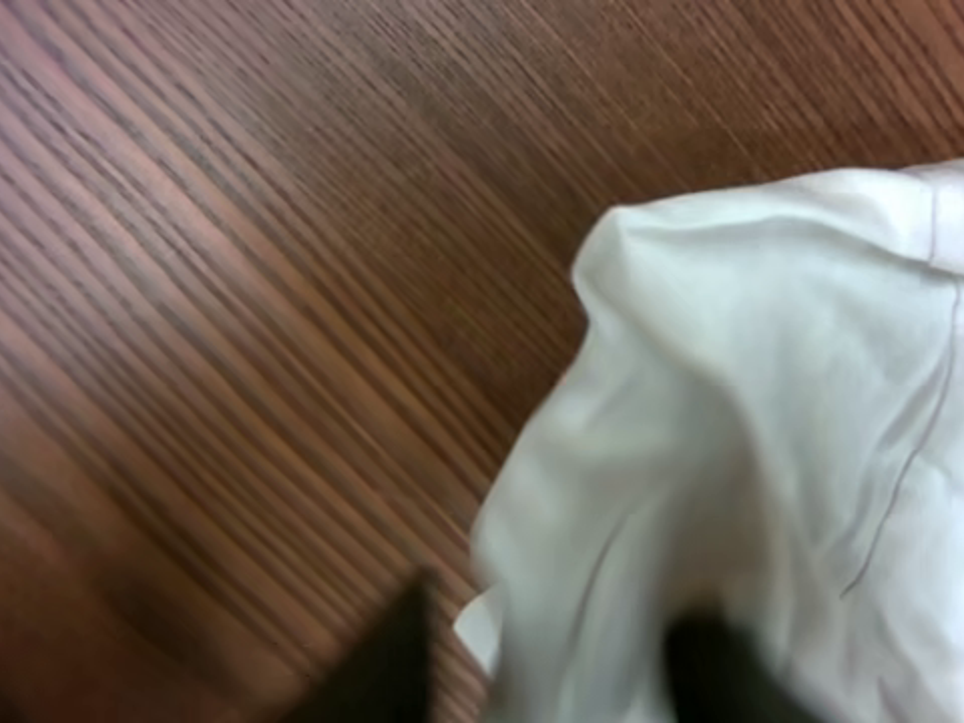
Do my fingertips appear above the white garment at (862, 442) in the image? No
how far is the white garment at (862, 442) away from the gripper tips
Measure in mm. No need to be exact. Approximately 110 mm
